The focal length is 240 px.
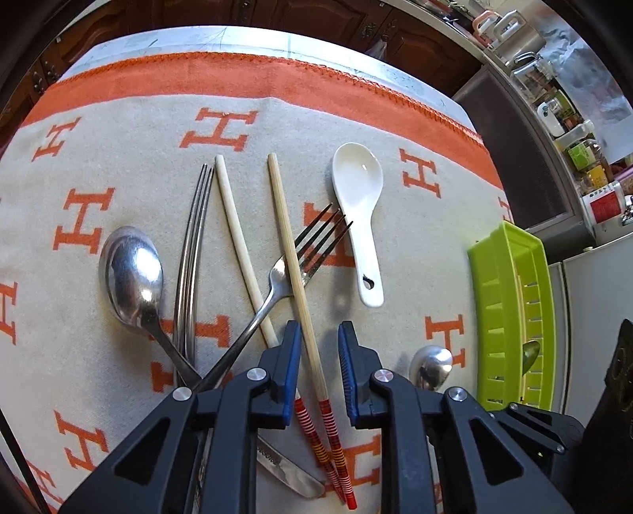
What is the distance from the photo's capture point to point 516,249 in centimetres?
20.4

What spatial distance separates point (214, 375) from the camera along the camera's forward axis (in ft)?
0.35

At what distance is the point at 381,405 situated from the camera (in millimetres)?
67

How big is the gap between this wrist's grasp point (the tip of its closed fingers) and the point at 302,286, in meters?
0.03

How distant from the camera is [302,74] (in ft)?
0.61

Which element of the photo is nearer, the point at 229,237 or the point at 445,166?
the point at 229,237

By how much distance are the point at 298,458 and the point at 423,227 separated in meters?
0.18

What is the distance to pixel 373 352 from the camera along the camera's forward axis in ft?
0.31

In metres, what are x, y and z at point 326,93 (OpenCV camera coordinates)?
(0.011, -0.166, 0.189)

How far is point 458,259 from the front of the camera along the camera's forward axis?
0.19 meters

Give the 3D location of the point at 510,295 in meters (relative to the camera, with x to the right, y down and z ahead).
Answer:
(0.152, 0.021, 0.145)

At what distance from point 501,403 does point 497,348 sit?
49 mm

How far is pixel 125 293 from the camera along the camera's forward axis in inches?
3.76

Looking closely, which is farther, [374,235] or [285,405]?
[374,235]

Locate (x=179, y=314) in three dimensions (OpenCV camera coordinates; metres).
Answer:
(-0.070, 0.024, 0.110)

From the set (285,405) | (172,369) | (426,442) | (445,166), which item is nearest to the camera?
(426,442)

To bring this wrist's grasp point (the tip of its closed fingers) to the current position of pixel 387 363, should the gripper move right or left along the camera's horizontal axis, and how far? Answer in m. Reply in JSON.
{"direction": "right", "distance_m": 0.046}

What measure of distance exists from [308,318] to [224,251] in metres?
0.06

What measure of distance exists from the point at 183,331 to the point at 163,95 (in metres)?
0.19

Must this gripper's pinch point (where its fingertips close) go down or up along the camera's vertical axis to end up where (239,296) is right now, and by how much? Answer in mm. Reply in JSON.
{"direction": "up", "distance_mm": 20}

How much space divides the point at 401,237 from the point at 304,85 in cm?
16.7

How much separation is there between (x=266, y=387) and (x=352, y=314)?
78 millimetres

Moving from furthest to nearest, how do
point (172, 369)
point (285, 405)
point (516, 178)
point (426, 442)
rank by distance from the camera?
point (516, 178) > point (172, 369) > point (285, 405) > point (426, 442)

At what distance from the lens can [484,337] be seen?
0.17m

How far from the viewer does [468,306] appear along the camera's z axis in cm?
17.8

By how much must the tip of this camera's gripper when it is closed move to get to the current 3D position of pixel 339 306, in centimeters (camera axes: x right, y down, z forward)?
(1.4, -1.3, 1.0)

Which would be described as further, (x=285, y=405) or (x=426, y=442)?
(x=285, y=405)
